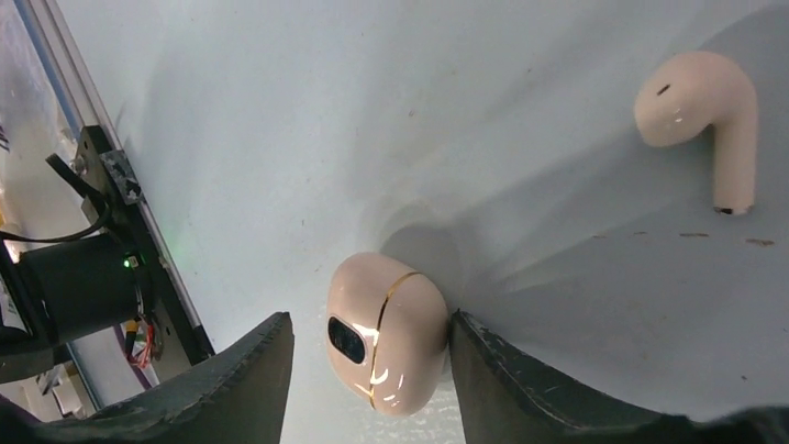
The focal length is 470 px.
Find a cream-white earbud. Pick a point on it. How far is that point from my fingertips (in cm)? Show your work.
Where the fingertips would meet: pixel (372, 320), depth ≈ 14.9 cm
Cream-white earbud: pixel (695, 96), depth ≈ 8.3 cm
Forward = object depth − fingertip depth = 8.3 − 14.9 = -6.6 cm
Right of the fingertips ≈ 5.8 cm
Down from the fingertips ≈ -4.7 cm
Distance = √(forward² + right² + down²) = √((-6.6)² + 5.8² + (-4.7)²) = 10.0 cm
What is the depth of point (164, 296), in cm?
30.5
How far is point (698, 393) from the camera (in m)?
0.106
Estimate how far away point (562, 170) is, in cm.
11.3
